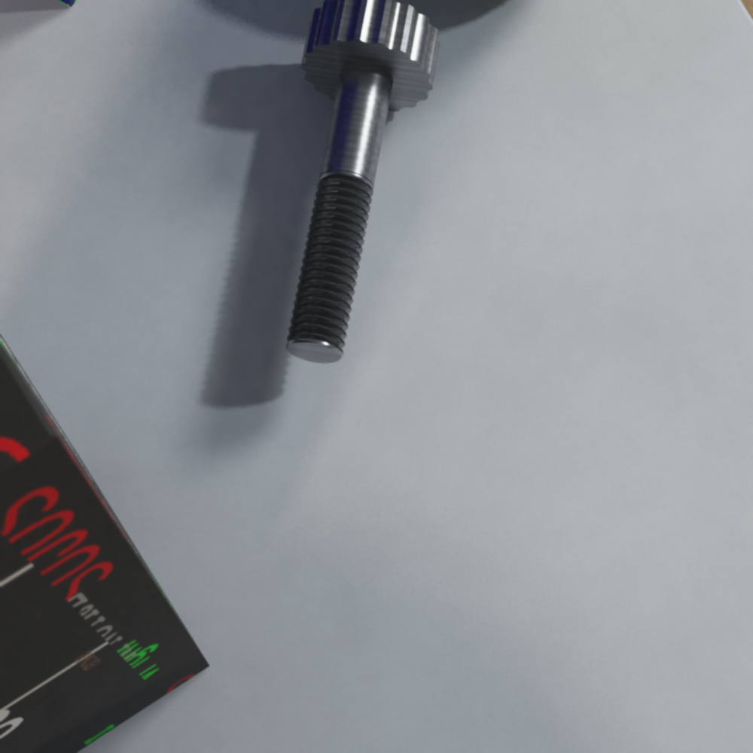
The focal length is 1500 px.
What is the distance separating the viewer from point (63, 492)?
226 millimetres

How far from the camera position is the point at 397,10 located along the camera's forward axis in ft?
1.377

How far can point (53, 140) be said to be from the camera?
0.447 meters

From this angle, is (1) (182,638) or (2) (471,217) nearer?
(1) (182,638)

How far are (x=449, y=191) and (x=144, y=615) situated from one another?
17.9cm

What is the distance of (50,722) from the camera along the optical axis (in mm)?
342

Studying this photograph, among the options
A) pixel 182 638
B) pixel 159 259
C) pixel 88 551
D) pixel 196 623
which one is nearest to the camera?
pixel 88 551

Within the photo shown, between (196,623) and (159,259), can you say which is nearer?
(196,623)

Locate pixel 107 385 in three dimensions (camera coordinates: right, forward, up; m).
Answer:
(-0.075, 0.420, -0.002)

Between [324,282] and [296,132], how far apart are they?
66 mm

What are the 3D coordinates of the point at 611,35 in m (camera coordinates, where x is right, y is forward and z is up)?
(0.072, 0.459, 0.104)

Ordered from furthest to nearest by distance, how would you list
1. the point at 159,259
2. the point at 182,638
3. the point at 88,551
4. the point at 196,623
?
the point at 159,259 → the point at 196,623 → the point at 182,638 → the point at 88,551

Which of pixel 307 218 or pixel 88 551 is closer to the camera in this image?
pixel 88 551

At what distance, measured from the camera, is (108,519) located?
24.8cm

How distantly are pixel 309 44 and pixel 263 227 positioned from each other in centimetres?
5.4

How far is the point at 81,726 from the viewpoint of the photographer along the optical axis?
363 millimetres

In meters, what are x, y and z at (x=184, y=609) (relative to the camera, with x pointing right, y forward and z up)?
(-0.051, 0.399, -0.062)

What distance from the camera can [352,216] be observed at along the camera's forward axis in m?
0.411

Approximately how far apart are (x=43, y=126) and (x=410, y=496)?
0.516 ft

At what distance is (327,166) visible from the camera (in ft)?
1.365

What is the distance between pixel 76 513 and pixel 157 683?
5.79 inches

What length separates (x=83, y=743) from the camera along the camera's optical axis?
0.381 meters

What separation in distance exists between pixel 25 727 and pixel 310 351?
0.410ft
